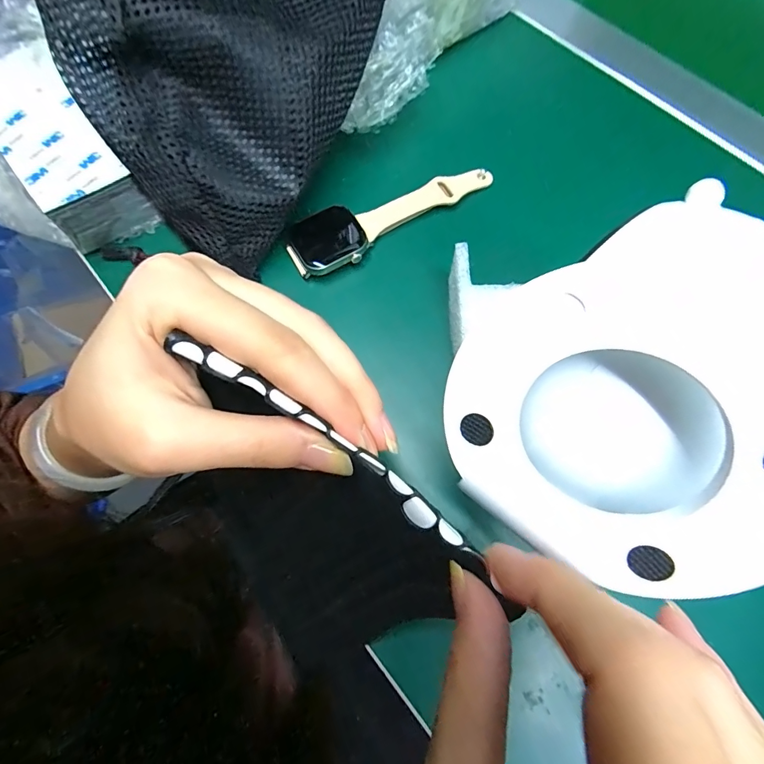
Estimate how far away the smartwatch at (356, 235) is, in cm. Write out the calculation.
Edges: (288, 254), (492, 181)
Real size ≈ 13.1 cm
Apparent size = √((492 − 288)² + (254 − 181)²) = 217 px
Focal length ≈ 420 px
Depth = focal length × real size ÷ apparent size = 420 × 13.1 ÷ 217 = 25.4 cm
